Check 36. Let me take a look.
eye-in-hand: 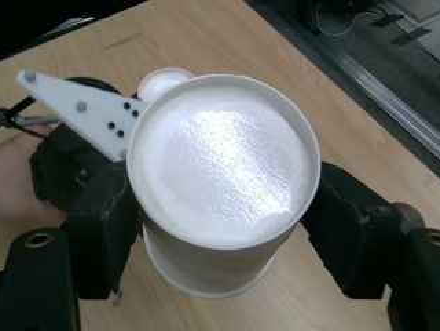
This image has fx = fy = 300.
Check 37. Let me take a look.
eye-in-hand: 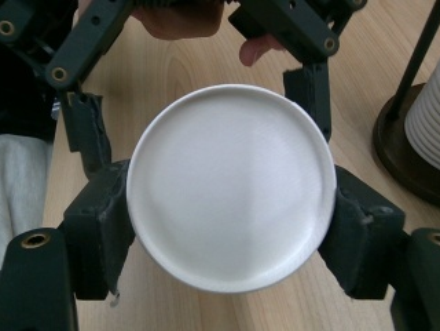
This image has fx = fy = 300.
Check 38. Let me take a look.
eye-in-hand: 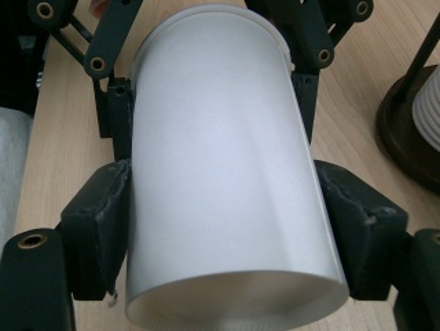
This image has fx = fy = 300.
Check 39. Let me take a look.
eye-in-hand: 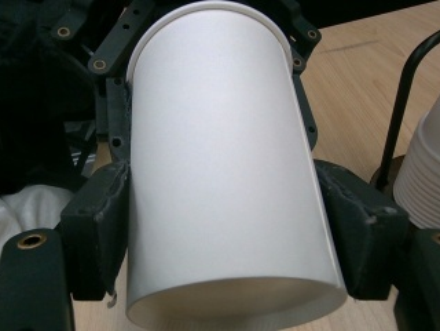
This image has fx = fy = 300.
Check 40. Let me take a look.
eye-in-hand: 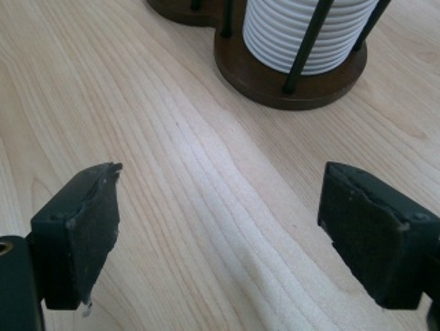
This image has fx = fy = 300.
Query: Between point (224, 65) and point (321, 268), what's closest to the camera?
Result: Point (321, 268).
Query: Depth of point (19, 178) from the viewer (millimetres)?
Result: 174 mm.
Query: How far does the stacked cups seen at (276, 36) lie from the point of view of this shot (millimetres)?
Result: 183 mm.
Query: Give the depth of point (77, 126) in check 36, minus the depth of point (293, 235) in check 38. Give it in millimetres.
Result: 97 mm.
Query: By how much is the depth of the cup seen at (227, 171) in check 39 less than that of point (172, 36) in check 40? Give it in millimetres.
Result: 164 mm.
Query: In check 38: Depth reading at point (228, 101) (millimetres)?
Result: 77 mm.
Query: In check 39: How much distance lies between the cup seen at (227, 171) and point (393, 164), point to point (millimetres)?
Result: 244 mm.
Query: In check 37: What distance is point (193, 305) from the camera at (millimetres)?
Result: 184 mm.
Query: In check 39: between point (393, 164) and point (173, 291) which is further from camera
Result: Point (393, 164).
